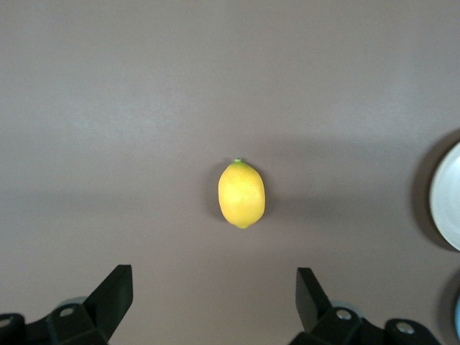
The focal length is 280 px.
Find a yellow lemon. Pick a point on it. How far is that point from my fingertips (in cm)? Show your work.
Where the fingertips would meet: pixel (214, 280), depth ≈ 16.4 cm
Yellow lemon: pixel (241, 194), depth ≈ 35.4 cm
Ahead = object depth − fingertip depth = 35.4 − 16.4 = 19.0 cm
Right of the fingertips ≈ 2.2 cm
Down from the fingertips ≈ -3.8 cm
Straight-line distance = √(ahead² + right² + down²) = √(19.0² + 2.2² + (-3.8)²) = 19.5 cm
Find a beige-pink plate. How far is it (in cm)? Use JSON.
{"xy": [447, 198], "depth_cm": 40.7}
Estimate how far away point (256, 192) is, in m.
0.358
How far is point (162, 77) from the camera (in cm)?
38.7
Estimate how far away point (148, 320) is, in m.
0.439
